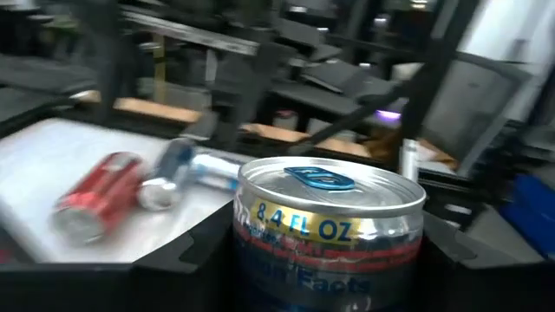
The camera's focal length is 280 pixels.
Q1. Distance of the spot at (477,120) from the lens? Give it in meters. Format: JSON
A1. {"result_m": 1.047}

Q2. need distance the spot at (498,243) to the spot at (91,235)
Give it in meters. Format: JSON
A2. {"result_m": 2.360}

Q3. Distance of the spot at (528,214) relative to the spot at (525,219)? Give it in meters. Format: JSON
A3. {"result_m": 0.042}

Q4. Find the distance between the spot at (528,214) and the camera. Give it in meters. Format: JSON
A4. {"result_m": 2.000}

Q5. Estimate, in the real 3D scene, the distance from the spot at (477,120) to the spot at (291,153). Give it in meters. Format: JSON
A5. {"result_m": 0.862}

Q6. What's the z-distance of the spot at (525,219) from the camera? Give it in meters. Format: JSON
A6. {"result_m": 2.009}

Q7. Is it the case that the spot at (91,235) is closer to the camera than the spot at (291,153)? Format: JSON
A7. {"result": true}

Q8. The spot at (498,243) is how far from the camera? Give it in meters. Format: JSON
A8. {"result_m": 1.885}

